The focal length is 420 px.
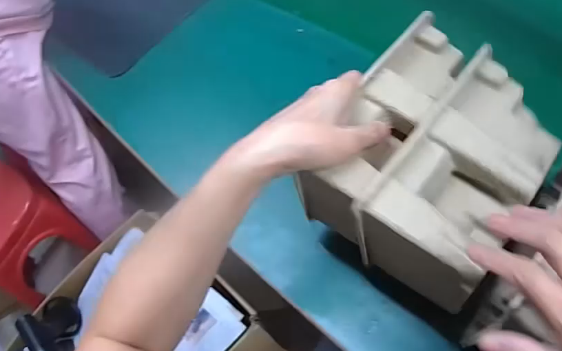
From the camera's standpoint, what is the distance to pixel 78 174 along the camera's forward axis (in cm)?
94.8

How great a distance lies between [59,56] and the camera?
0.820 metres

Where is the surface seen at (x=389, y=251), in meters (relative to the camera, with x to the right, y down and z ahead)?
(0.102, 0.071, 0.384)

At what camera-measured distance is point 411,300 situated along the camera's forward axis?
43.8 centimetres

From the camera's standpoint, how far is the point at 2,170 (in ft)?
3.485

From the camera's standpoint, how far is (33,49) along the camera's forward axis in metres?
0.751

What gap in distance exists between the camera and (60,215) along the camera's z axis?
100.8cm

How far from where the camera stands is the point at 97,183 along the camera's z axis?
1003 millimetres

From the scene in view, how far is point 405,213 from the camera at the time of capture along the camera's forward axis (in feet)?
1.000

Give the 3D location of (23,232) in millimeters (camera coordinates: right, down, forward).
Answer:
(-670, 136, 944)

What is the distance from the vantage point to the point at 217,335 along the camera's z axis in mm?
838

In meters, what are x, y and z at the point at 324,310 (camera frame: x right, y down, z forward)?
(0.047, 0.145, 0.436)
